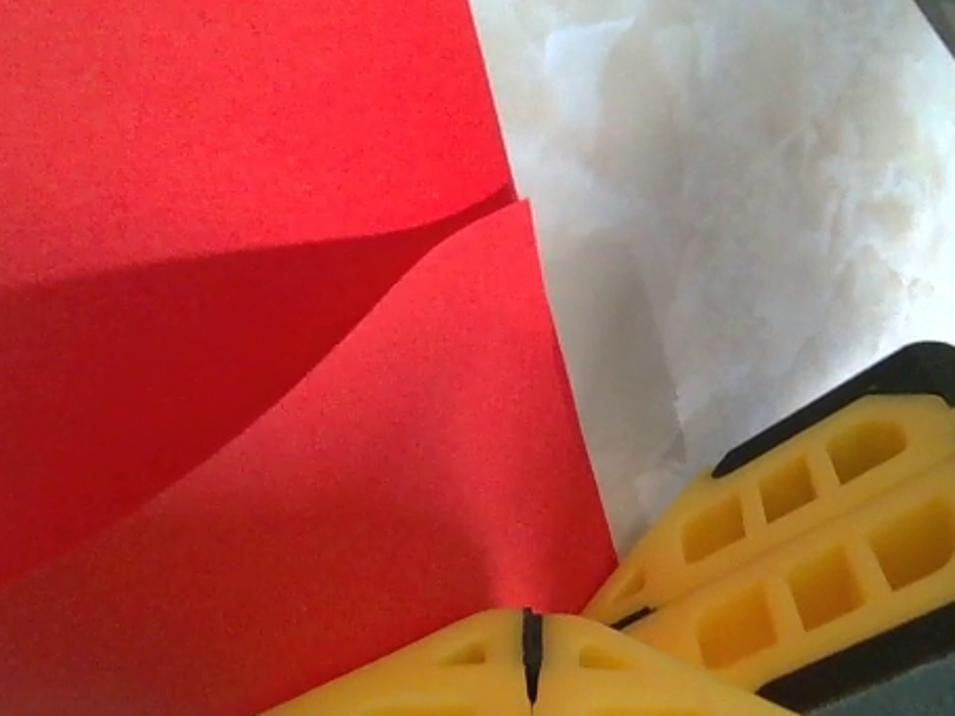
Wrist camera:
The alignment correction needed for the paper at x=185, y=269 in the end effector's frame is 3.3 centimeters left and 4.5 centimeters up.
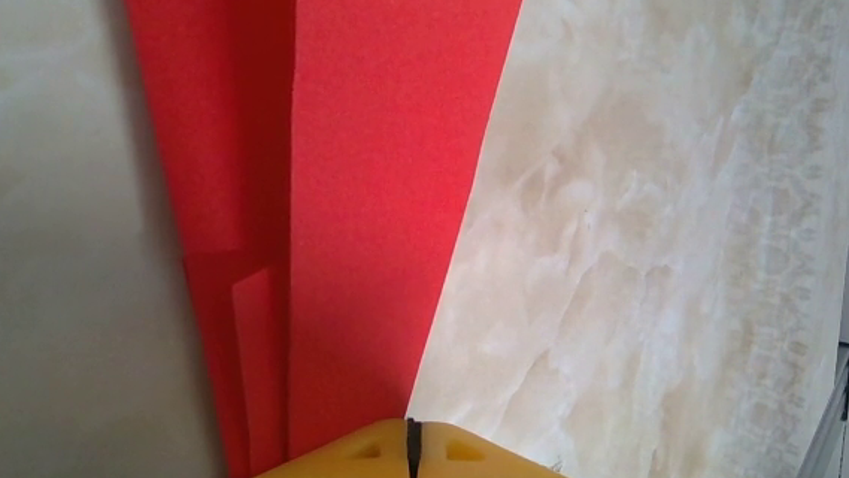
The alignment correction needed for the red paper at x=375, y=145 in the end effector's frame is 0.6 centimeters left and 4.8 centimeters up.
